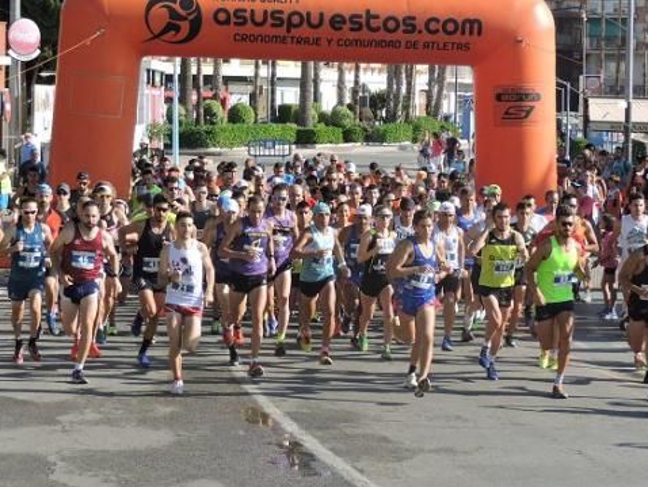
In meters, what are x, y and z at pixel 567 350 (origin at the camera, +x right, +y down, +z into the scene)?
(2.20, 0.97, 14.43)

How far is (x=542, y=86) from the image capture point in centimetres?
2486

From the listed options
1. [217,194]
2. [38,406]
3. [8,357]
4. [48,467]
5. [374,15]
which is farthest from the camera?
[374,15]

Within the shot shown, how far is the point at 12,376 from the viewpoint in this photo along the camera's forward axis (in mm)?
14984

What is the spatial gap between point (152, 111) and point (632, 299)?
39.9 meters

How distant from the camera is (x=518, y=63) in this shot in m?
24.7

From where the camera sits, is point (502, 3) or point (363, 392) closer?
point (363, 392)

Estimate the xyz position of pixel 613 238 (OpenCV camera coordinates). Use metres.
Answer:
(3.80, -0.07, 20.89)

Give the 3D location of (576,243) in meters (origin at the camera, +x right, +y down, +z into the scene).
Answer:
(2.49, 0.00, 15.71)

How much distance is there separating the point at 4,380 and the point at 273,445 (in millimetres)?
3941

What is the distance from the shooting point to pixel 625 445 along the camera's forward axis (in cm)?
1205

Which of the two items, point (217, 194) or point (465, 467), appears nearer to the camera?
point (465, 467)

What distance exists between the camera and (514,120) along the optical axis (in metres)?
24.8

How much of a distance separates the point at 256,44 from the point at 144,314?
8.82 meters

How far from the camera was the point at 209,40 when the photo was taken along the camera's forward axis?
24.6 metres

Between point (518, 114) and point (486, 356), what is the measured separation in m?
9.94

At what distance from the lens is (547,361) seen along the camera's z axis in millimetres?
15972

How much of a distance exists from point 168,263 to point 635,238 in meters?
7.23

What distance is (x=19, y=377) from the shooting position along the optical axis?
14905mm

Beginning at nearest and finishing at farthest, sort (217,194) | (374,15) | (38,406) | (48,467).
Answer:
(48,467) → (38,406) → (217,194) → (374,15)

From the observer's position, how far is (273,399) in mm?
13888

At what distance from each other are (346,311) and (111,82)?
299 inches

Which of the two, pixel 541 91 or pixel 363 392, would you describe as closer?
pixel 363 392
